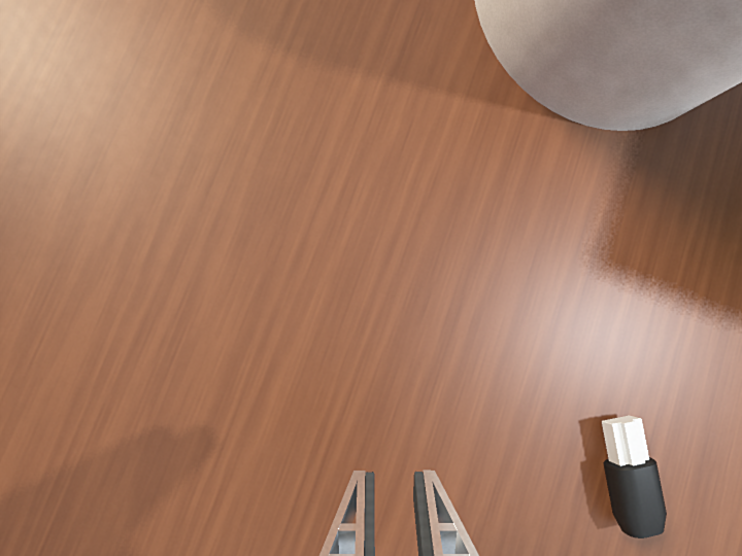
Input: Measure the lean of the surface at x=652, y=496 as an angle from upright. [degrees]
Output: 88°
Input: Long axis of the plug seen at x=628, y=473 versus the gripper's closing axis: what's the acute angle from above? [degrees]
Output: 81°
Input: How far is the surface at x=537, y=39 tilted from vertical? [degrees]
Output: 1°
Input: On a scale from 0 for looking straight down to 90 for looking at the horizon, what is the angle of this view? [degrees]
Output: 10°
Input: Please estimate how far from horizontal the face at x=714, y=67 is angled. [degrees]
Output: 89°
